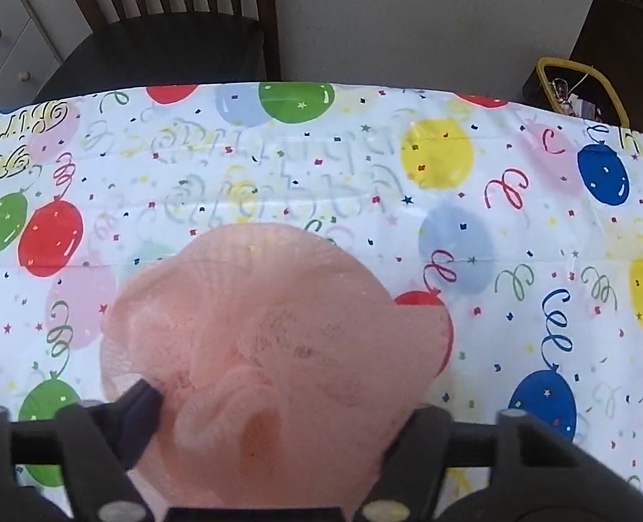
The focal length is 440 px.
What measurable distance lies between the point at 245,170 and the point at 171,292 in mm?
115

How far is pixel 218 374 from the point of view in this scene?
0.103 m

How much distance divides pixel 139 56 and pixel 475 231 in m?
0.745

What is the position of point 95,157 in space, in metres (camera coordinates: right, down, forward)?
(-0.129, -0.062, 0.230)

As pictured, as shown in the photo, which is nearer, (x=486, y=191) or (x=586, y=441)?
(x=586, y=441)

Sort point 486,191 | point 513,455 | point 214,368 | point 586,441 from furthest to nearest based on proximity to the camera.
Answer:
point 486,191 > point 586,441 > point 214,368 > point 513,455

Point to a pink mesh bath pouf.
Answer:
[278,346]

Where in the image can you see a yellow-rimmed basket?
(584, 90)

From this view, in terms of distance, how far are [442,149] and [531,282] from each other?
0.082m

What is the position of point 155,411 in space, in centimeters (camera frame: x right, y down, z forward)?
(-4.3, 4.0, 10.7)

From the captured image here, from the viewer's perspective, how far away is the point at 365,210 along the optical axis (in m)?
0.212

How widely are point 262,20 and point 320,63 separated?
26.0 centimetres

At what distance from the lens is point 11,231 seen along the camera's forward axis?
210 millimetres

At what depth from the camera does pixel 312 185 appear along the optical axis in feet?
0.717

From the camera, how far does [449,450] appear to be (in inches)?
3.20

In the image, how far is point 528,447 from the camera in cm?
8.1

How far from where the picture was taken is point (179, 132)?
0.771 ft

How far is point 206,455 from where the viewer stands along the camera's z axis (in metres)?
0.099
